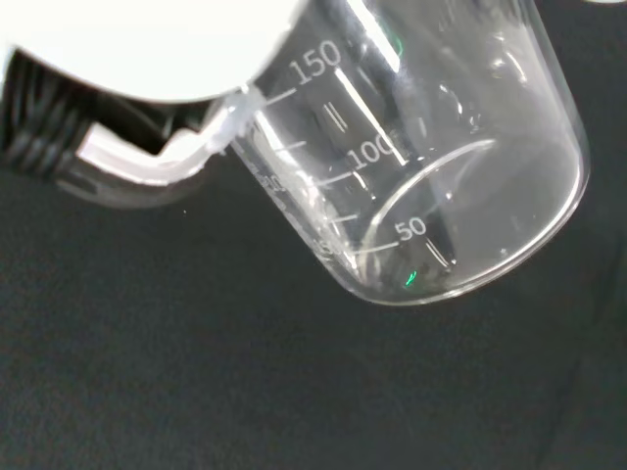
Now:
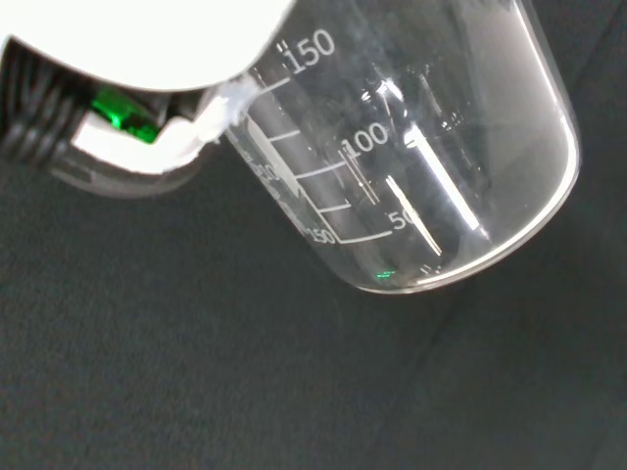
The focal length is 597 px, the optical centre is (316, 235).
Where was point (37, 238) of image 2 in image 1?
[53, 338]
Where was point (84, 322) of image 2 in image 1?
[107, 436]
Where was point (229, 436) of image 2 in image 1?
out of view
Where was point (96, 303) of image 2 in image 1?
[119, 412]
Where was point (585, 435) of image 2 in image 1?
out of view
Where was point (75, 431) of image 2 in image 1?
out of view
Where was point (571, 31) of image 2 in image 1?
out of view
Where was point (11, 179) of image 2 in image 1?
[25, 276]
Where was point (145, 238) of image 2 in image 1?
[171, 333]
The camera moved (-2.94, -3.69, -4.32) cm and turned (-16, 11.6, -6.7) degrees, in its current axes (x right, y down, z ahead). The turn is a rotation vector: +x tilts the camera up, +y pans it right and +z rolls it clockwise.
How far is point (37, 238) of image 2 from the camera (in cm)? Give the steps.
Match in image 1: (53, 338)
Lens distortion: small
With the camera's turn undone = (53, 338) rotated by (16, -11.6, 6.7) degrees = (-109, 129)
Disparity in x = -109 - 37 = -146 px
Pixels from centre = -109 - 316 = -425 px
Depth = (focal length · move right - pixels from centre · move ahead) / disparity = (597 · (-2.94) - (-425) · (-4.32)) / (-146) = (-1755.18 - 1836) / (-146) = -3591.18 / (-146) = 24.6 cm
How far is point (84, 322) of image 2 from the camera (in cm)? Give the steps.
Match in image 1: (107, 436)
Lens distortion: small
With the camera's turn undone = (107, 436) rotated by (16, -11.6, 6.7) degrees = (-41, 239)
Disparity in x = -41 - 84 = -125 px
Pixels from centre = -41 - 316 = -357 px
Depth = (focal length · move right - pixels from centre · move ahead) / disparity = (597 · (-2.94) - (-357) · (-4.32)) / (-125) = (-1755.18 - 1542.24) / (-125) = -3297.42 / (-125) = 26.4 cm
